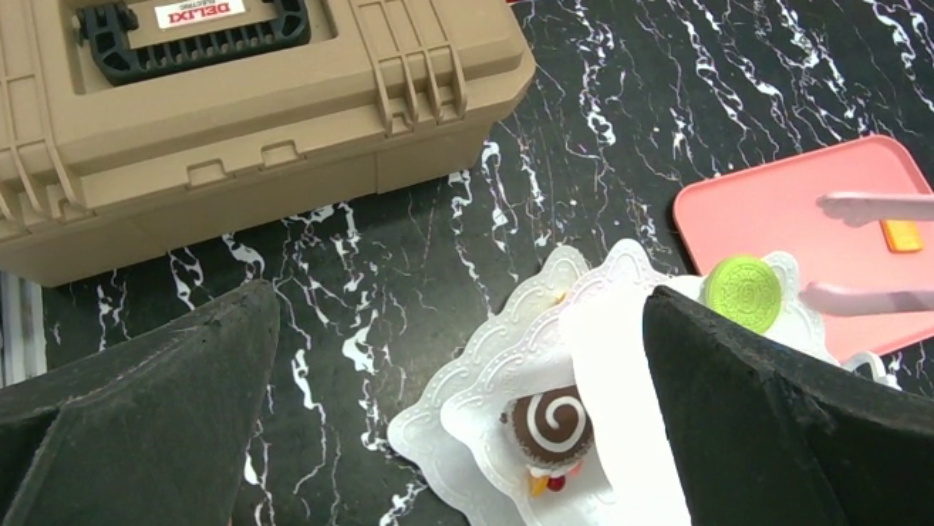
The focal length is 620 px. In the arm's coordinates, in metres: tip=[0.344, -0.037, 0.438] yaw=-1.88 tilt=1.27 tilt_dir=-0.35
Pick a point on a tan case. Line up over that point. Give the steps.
Tan case: pixel (58, 175)
Where the gripper would land: (397, 418)
Gap right in the picture ≈ -0.214 m
Gap up in the picture ≈ 0.122 m
Picture right, in the arm's axes = (cos(yaw), sin(yaw)) = (cos(-1.88), sin(-1.88)) = (-0.304, -0.953)
Picture up, in the arm's axes = (-sin(yaw), cos(yaw)) = (0.953, -0.304)
Move = gap right · picture right + gap up · picture up = -0.214 · (-0.304, -0.953) + 0.122 · (0.953, -0.304) = (0.181, 0.167) m
Goal = tip + move = (0.344, -0.037) + (0.181, 0.167) = (0.525, 0.130) m
Length of the move = √(0.181² + 0.167²) = 0.246 m
Lined up before the move (within 0.02 m)? 0.246 ≥ 0.02, so no
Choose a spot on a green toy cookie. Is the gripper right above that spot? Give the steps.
Green toy cookie: pixel (741, 290)
Where the gripper would land: (397, 418)
Gap right in the picture ≈ 0.171 m
Gap up in the picture ≈ 0.048 m
Picture right, in the arm's axes = (cos(yaw), sin(yaw)) = (cos(-1.88), sin(-1.88)) = (-0.304, -0.953)
Picture up, in the arm's axes = (-sin(yaw), cos(yaw)) = (0.953, -0.304)
Move = gap right · picture right + gap up · picture up = 0.171 · (-0.304, -0.953) + 0.048 · (0.953, -0.304) = (-0.006, -0.178) m
Goal = tip + move = (0.344, -0.037) + (-0.006, -0.178) = (0.338, -0.215) m
Length of the move = √((-0.006)² + (-0.178)²) = 0.178 m
Lined up (within 0.02 m)? 0.178 ≥ 0.02, so no
